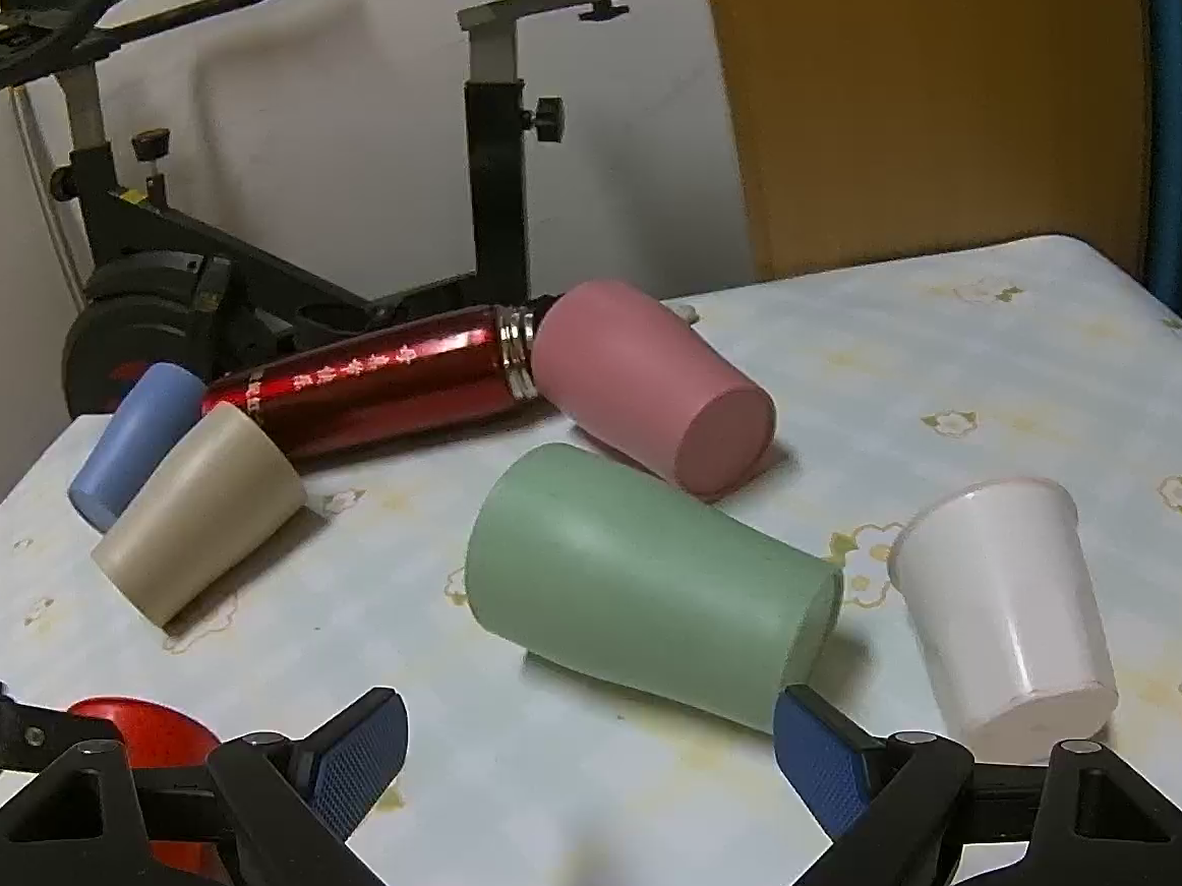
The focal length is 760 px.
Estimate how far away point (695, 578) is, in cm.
20.6
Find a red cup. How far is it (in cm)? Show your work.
Location: (616, 358)
Edge pixels: (552, 307), (750, 472)
Span in pixels = sqrt((750 - 552)^2 + (472 - 307)^2) = 258 px
True span ≈ 11.5 cm
Distance = focal length * true span / span in pixels = 760 * 11.5 / 258 = 33.9 cm
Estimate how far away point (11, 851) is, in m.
0.053
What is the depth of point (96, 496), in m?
0.361
